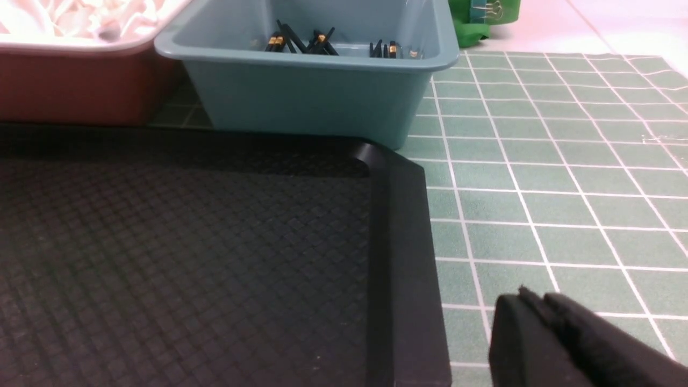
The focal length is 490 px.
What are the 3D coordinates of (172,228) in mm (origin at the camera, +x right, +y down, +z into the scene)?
(-126, 18, 340)

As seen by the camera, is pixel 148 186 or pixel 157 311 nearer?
pixel 157 311

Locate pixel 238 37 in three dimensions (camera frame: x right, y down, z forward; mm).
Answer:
(-126, -180, 534)

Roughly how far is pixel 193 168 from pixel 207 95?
6.0cm

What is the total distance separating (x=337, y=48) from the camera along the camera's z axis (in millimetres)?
616

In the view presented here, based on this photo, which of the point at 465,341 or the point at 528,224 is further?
the point at 528,224

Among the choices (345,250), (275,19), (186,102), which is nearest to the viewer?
(345,250)

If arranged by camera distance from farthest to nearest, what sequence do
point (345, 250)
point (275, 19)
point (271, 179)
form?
point (275, 19)
point (271, 179)
point (345, 250)

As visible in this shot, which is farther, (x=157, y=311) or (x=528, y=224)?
(x=528, y=224)

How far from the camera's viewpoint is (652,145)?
42.8 cm

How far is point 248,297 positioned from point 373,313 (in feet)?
0.248

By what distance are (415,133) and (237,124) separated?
0.523ft

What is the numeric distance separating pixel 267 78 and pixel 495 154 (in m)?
0.200

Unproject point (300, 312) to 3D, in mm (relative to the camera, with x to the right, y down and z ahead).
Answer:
(-31, 63, 281)

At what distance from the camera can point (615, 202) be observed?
0.365 meters

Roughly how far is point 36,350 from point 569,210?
0.349m

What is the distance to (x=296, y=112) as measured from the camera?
402mm

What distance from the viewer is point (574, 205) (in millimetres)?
362

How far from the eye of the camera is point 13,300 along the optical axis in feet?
0.950

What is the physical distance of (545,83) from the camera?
532 millimetres

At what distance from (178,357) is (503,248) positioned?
0.691ft

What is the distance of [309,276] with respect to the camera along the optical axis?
303 millimetres

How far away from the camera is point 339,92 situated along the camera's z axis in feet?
1.244
